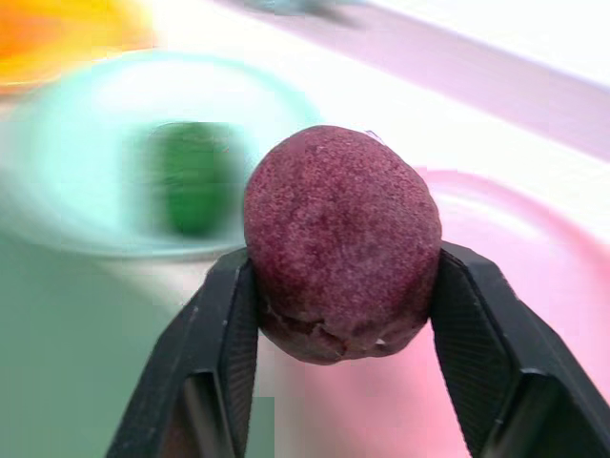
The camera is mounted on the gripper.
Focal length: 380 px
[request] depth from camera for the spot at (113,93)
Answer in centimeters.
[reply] 26.4 cm
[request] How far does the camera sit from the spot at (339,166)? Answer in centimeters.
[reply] 8.5 cm
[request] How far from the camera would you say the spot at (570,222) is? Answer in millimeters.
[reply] 235 mm
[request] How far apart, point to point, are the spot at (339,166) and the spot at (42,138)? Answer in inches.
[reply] 8.5 in
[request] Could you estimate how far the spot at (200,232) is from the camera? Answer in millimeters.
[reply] 185 mm
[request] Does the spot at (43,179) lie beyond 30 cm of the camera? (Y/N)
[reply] N
